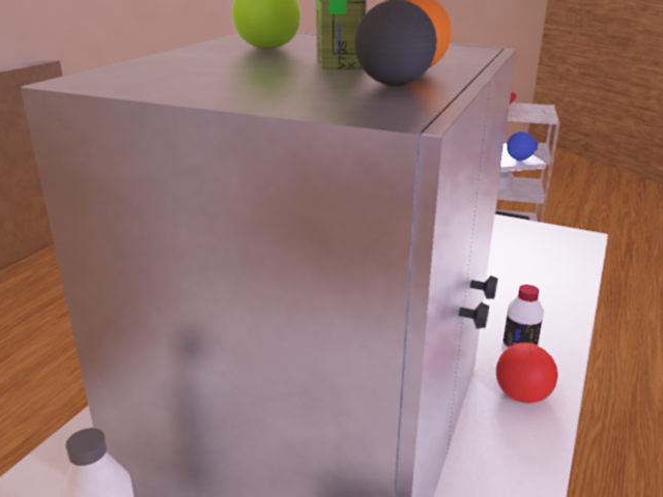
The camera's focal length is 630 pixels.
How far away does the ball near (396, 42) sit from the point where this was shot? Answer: 47.6cm.
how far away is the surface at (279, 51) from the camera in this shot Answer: 66.9cm.
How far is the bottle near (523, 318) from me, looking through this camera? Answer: 88.4cm.
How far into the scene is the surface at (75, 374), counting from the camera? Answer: 218.7cm.
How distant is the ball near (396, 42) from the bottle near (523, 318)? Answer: 53.2cm.
